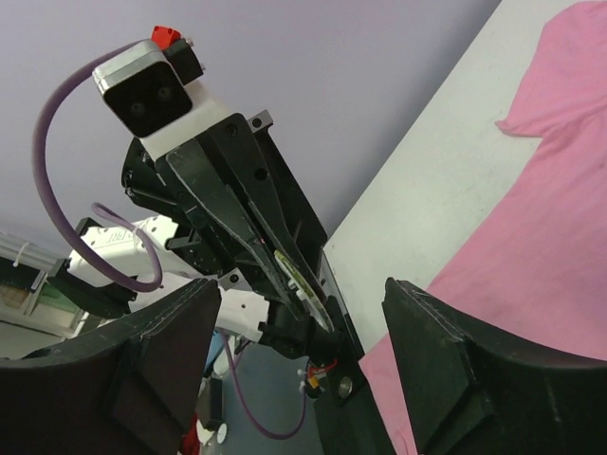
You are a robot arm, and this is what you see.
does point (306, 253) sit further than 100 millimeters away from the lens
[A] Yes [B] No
[A] Yes
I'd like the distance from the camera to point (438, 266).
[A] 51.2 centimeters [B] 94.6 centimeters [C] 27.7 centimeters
[A] 51.2 centimeters
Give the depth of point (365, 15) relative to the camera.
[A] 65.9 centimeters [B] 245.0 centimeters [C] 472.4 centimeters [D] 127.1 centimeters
[A] 65.9 centimeters
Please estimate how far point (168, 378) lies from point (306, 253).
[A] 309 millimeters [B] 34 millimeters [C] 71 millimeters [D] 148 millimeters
[D] 148 millimeters
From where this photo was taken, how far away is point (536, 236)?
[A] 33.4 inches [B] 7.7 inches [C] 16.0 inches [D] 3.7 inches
[C] 16.0 inches
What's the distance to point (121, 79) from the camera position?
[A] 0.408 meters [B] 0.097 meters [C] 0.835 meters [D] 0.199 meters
[D] 0.199 meters
